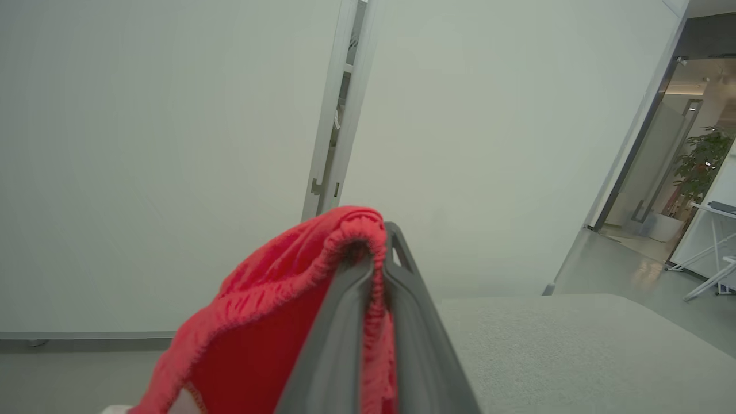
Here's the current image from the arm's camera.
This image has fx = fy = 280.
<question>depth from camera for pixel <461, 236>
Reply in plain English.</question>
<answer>About 82.3 centimetres from the camera.</answer>
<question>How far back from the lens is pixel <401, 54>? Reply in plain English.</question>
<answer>Depth: 56.6 centimetres.</answer>
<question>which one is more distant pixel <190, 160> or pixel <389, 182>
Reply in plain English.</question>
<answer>That's pixel <389, 182>.</answer>
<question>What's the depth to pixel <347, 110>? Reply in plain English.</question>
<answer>Approximately 59.6 centimetres.</answer>
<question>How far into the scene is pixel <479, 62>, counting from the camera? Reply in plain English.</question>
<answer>That's 62.4 centimetres.</answer>
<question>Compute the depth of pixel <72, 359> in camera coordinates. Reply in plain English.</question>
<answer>54.8 centimetres or so.</answer>
